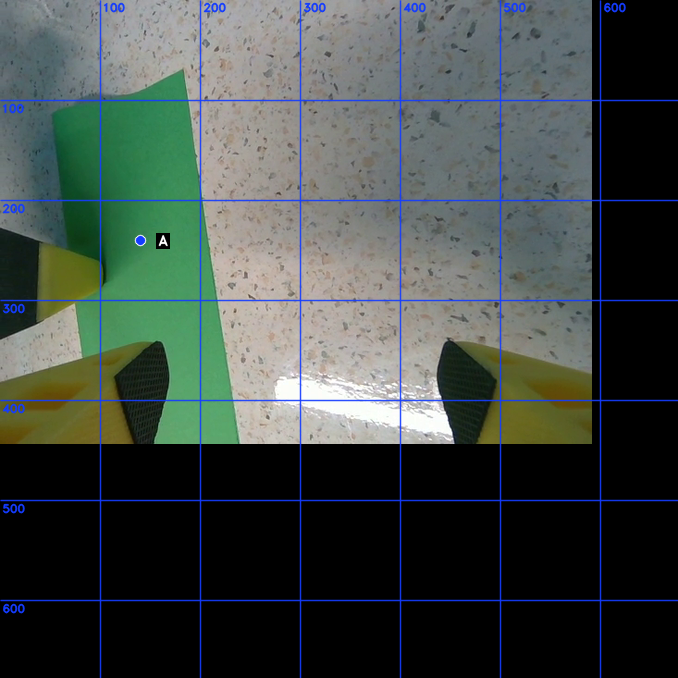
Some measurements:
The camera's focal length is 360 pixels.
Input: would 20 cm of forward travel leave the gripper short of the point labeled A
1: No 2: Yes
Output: 1
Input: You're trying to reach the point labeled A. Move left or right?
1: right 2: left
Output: 2
